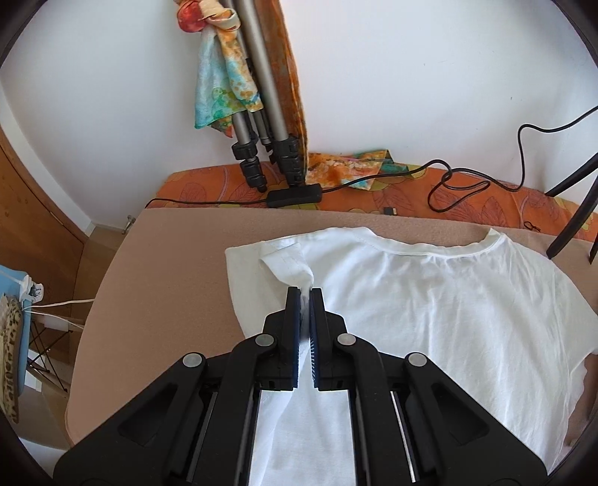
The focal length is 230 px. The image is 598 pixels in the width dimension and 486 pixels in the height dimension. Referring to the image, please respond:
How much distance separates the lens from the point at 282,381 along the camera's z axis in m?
0.063

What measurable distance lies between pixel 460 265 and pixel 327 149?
0.718 ft

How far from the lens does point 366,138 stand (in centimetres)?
26.5

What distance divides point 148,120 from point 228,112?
23.8 cm

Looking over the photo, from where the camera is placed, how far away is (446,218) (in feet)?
0.714

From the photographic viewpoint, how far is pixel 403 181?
256 mm

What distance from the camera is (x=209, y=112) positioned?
0.192 m

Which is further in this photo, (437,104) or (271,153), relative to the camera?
(271,153)

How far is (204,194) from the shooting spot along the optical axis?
13.32 inches

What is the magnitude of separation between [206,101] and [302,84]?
110mm

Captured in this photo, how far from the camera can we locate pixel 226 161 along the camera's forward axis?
1.195 feet

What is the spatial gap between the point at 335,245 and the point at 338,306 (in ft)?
0.195

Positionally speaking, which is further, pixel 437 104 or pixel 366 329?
pixel 437 104

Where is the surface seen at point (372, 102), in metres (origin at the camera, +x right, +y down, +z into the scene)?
(0.082, -0.150, 0.220)

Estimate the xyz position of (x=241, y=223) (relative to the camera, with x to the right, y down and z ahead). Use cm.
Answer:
(-7.1, -1.5, 27.6)

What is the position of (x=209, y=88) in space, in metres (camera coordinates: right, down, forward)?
(-0.084, -0.136, 0.169)

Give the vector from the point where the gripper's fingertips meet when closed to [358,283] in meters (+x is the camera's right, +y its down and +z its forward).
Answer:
(0.050, 0.005, 0.064)

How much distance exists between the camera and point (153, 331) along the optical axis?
0.215 meters

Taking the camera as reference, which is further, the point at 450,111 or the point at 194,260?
the point at 194,260

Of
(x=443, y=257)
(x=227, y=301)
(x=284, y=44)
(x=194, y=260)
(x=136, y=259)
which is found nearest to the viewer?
(x=284, y=44)

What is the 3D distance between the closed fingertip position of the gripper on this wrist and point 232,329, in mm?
110

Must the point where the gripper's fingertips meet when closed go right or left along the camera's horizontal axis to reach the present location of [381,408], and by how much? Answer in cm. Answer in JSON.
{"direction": "right", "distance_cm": 2.0}

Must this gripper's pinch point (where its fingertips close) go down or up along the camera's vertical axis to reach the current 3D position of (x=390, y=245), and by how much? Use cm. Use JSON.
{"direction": "up", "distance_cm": 2.8}

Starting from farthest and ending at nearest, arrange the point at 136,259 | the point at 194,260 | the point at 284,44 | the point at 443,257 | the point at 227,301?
the point at 136,259, the point at 194,260, the point at 227,301, the point at 443,257, the point at 284,44

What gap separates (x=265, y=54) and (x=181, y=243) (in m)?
0.251

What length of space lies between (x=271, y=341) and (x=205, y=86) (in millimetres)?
211

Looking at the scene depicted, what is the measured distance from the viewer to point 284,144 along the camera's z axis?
0.233m
